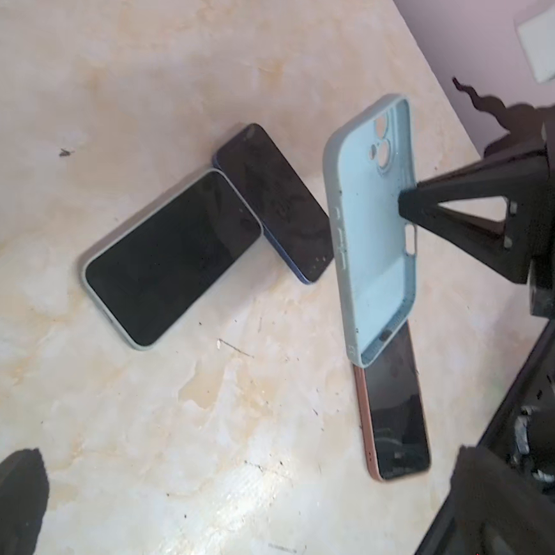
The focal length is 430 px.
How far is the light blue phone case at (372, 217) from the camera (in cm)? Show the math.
True size ~ 14.5 cm
Endpoints: (364, 111), (383, 348)
Size in the image = sqrt((383 - 364)**2 + (348 - 111)**2) = 238 px
Depth = focal length * true size / size in the image = 430 * 14.5 / 238 = 26.2 cm
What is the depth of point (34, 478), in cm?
9.2
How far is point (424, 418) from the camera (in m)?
0.413
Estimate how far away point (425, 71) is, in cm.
65.4
